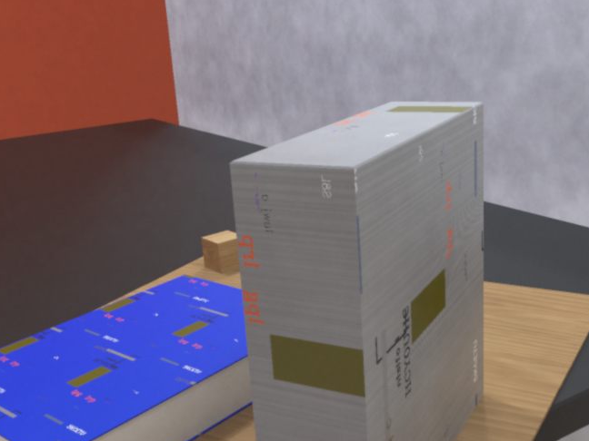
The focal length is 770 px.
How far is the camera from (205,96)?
1.780 m

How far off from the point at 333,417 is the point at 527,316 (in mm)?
322

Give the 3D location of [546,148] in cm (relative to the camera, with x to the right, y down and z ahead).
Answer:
(31.4, -9.0, 94.7)

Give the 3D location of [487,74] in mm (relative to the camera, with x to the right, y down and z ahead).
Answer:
(255, -193, 1008)

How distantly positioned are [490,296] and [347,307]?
36.9 cm

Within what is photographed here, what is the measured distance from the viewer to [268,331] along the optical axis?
0.337 m

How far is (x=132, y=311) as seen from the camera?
1.902 ft

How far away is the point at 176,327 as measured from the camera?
546mm

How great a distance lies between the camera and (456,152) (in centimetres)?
40.4

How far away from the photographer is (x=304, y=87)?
4.611 feet

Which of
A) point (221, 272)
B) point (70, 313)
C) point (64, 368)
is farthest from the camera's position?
point (221, 272)

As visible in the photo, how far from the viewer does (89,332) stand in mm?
547

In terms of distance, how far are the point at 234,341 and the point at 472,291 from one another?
0.163 m

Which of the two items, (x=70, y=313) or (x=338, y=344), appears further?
(x=70, y=313)

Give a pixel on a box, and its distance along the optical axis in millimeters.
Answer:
[364,298], 312 millimeters

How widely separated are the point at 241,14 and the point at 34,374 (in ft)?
3.885

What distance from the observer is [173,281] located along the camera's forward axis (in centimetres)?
63.7

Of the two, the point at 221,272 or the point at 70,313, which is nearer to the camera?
the point at 70,313

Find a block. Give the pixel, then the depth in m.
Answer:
(221, 251), 0.750 m
